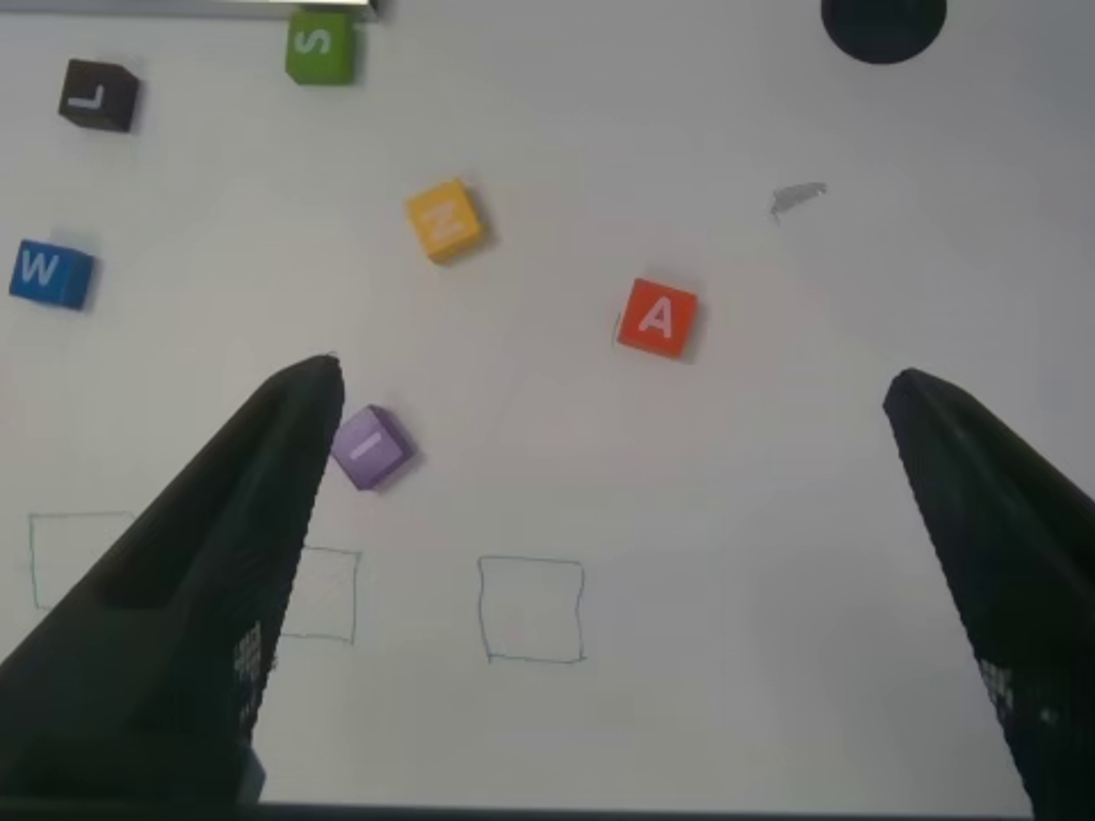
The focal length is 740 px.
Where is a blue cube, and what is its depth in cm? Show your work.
Pixel: (51, 270)
Opposite edges: (45, 301), (59, 246)
Apparent size = sqrt((59 - 45)^2 + (301 - 246)^2) = 57 px
Real size ≈ 2.9 cm
Distance from the camera = focal length * real size / apparent size = 740 * 2.9 / 57 = 37.6 cm
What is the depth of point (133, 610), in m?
0.08
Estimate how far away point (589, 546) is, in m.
0.35
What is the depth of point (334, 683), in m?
0.36
